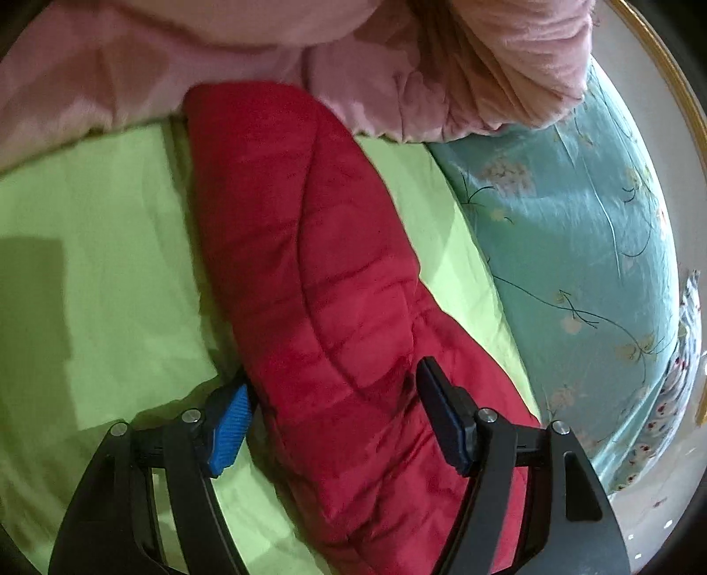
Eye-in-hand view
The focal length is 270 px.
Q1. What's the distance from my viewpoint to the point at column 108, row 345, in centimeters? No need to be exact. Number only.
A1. 6

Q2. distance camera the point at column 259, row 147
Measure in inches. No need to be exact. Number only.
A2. 3

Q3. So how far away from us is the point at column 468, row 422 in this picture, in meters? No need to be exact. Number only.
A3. 0.07

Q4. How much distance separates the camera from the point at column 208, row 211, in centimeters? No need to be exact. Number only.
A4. 9

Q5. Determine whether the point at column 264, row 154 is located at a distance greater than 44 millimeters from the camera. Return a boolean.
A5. True

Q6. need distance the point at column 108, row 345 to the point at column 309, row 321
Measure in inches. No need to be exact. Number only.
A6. 3

